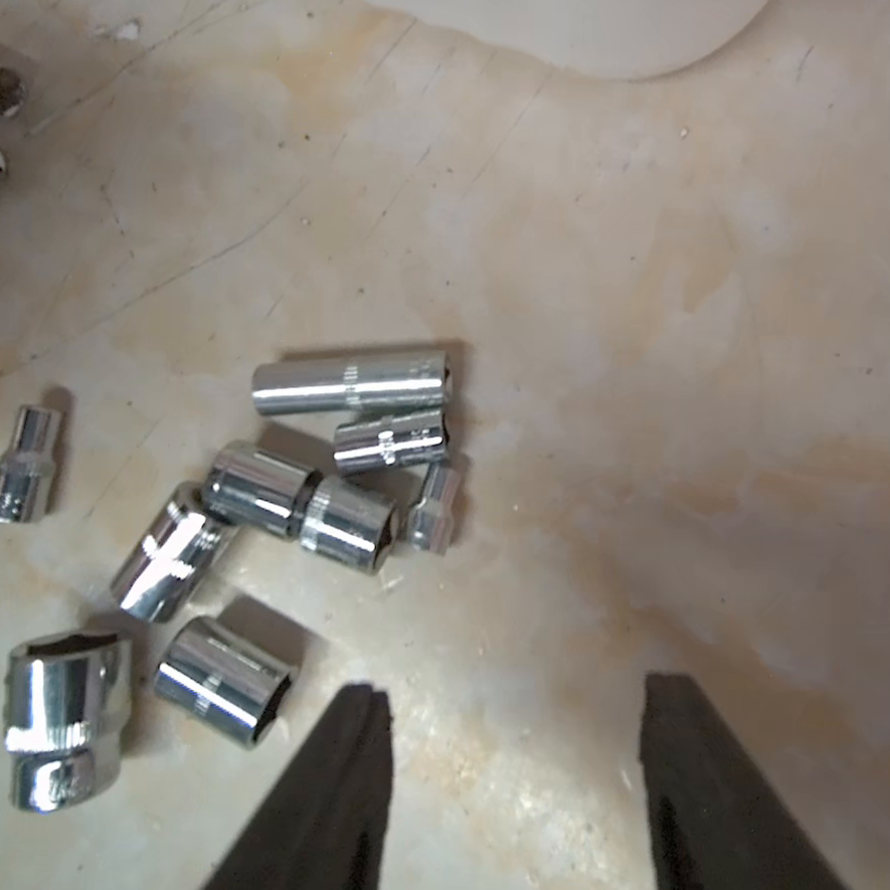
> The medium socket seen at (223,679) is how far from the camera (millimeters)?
about 150 millimeters
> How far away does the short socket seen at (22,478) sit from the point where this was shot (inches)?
about 6.5 inches
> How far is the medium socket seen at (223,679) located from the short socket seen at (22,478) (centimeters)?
about 6.9 centimeters
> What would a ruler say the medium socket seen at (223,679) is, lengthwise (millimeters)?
about 28 millimeters
